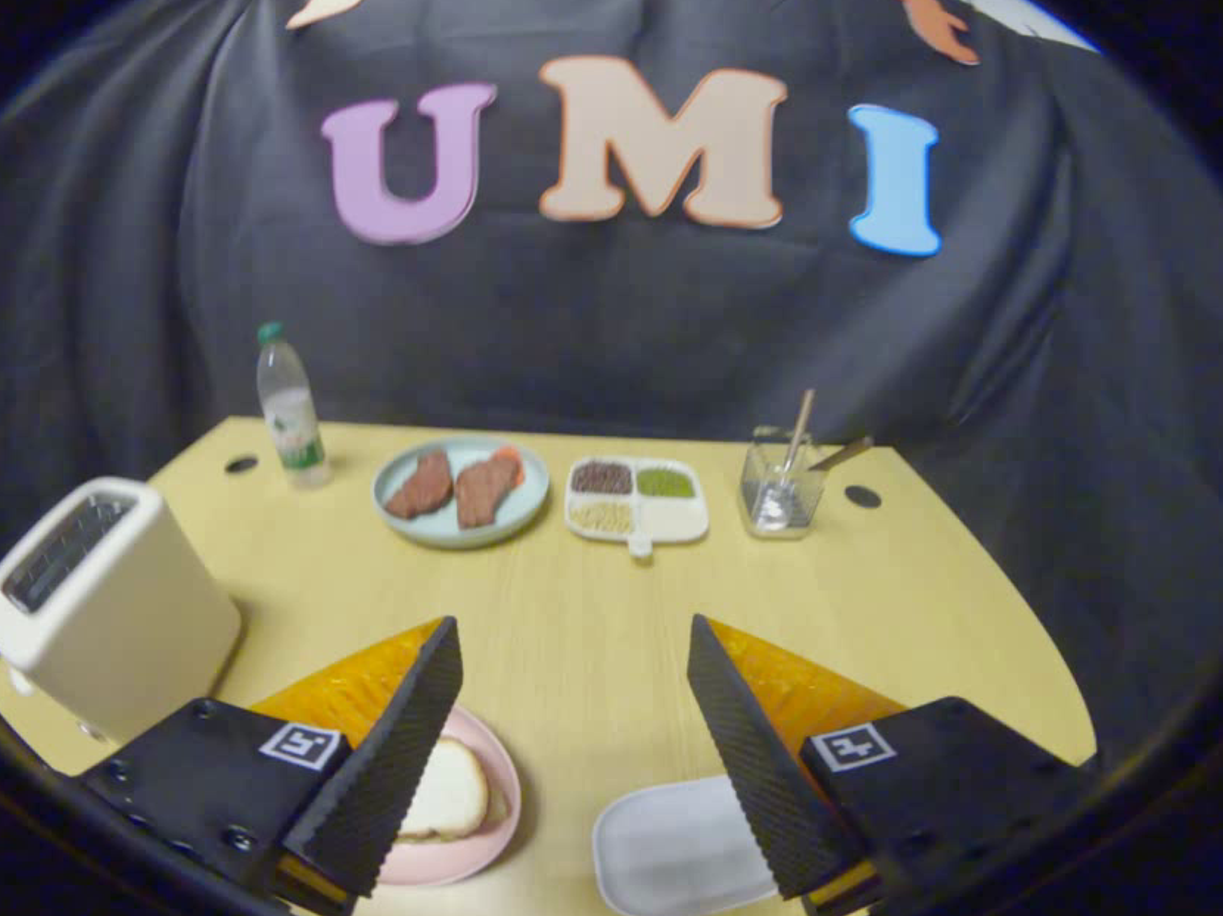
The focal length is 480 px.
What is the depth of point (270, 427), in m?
0.489
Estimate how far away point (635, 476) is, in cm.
59.7
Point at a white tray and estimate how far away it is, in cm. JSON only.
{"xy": [671, 519], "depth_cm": 51.4}
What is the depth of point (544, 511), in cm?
54.9
